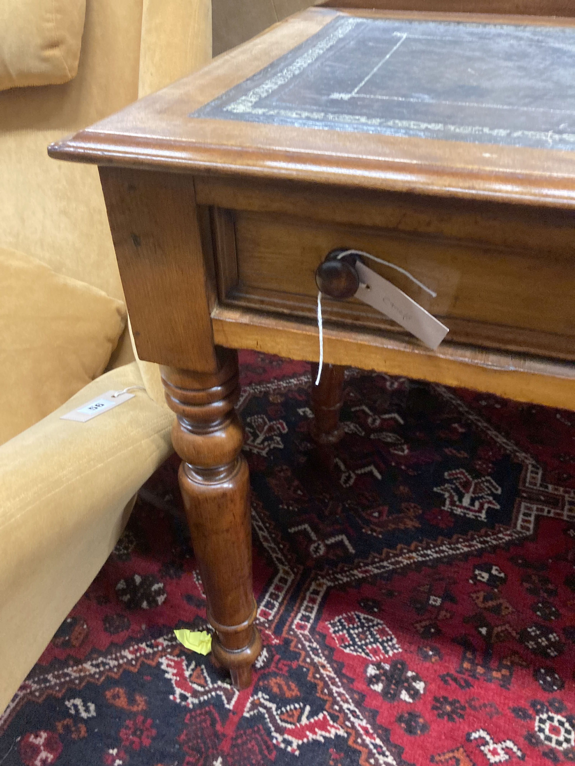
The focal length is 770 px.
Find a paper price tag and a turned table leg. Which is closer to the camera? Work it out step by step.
Paper price tag: pixel (399, 307), depth ≈ 67.4 cm
Turned table leg: pixel (217, 504), depth ≈ 87.2 cm
Comparison: 67.4 < 87.2
Closer to the camera: paper price tag
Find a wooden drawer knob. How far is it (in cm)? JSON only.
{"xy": [337, 275], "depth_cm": 66.6}
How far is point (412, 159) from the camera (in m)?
0.607
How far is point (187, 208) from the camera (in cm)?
67.0
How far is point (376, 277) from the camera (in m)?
0.667
